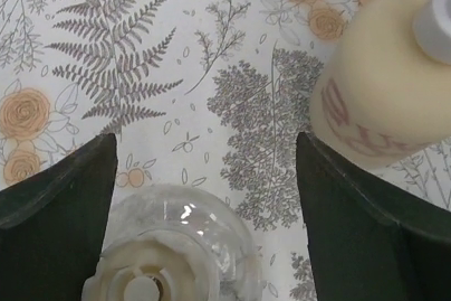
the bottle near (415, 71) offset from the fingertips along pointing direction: 47 millimeters
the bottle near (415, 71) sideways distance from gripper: right by 91 millimeters
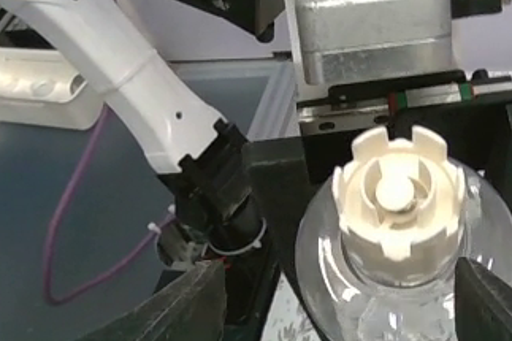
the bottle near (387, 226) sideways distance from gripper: right by 11 millimeters
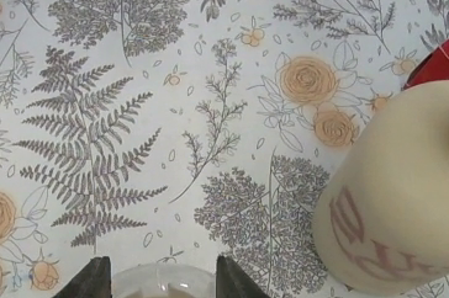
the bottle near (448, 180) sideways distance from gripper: right by 104 millimeters
